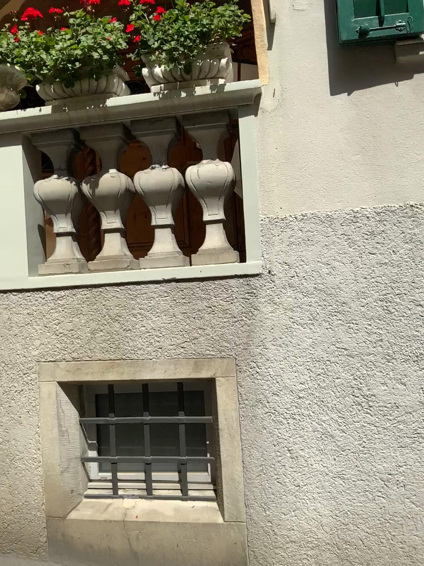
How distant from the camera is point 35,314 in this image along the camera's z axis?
2490mm

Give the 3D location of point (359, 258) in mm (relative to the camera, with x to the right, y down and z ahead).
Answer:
(694, -107, 2225)

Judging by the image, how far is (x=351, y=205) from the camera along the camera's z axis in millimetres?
2240

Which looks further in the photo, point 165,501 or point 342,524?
point 165,501

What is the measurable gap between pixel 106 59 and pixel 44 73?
0.34 m

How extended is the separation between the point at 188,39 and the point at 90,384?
6.03 feet

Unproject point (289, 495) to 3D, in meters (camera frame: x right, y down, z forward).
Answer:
(0.37, 1.02, 2.26)

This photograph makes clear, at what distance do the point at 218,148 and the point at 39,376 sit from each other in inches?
59.5

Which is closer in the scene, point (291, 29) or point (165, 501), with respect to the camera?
point (291, 29)

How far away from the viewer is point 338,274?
7.36ft

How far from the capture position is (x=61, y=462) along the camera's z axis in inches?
96.8

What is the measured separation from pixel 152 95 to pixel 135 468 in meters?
1.97

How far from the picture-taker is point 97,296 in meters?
2.44

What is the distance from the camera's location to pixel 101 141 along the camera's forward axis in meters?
2.48

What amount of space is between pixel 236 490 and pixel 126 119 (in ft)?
6.29

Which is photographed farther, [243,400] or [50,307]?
[50,307]

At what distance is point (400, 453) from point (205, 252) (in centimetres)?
134

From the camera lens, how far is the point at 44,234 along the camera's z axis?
101 inches

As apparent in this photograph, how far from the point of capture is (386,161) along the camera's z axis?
2215 mm

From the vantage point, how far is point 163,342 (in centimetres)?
238

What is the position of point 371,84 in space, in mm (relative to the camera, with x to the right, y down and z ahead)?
(746, -930, 2225)
